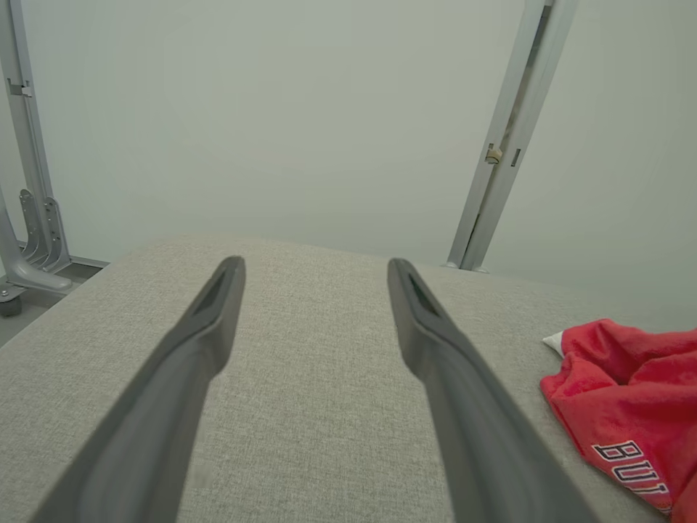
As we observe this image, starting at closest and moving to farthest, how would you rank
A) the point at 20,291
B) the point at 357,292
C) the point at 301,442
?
1. the point at 301,442
2. the point at 357,292
3. the point at 20,291

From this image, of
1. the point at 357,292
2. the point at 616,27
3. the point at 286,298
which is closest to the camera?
the point at 286,298

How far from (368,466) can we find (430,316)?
18.7 cm

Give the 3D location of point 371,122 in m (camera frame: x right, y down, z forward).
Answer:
(0.044, -0.276, 0.703)

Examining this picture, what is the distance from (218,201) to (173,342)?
77.9 cm

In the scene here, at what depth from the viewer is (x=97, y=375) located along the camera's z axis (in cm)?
25.1

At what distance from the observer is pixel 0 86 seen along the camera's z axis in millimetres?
645

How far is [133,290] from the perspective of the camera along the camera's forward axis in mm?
351

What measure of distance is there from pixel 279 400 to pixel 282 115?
0.602 meters

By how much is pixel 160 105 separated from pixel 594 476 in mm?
858

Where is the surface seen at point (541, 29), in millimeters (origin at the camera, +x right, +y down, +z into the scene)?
(337, -406, 635)

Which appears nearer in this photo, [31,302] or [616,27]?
[616,27]

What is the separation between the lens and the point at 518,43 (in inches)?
25.15

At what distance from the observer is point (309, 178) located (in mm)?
758

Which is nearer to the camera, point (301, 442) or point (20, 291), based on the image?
point (301, 442)

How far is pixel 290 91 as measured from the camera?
26.81 inches

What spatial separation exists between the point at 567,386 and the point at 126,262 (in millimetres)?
465

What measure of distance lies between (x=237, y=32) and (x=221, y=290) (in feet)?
2.389

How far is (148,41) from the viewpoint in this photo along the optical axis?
2.106 ft

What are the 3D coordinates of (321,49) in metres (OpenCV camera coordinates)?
(-0.049, -0.399, 0.647)

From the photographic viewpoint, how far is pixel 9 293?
2.379 ft

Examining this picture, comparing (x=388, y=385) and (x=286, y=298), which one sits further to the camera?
(x=286, y=298)

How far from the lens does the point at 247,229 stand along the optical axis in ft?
2.672
